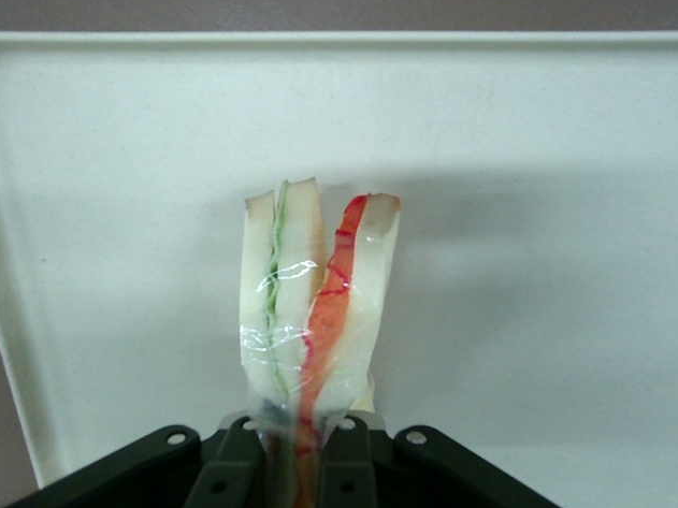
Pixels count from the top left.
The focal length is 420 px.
Q: Tell me the distance from the viewpoint to pixel [661, 229].
A: around 19 cm
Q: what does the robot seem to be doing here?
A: picking or placing food at a tray
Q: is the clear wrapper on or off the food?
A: still on
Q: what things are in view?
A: A wrapped sandwich pack, black gripper jaws and a white tray on a brownish-grey surface.
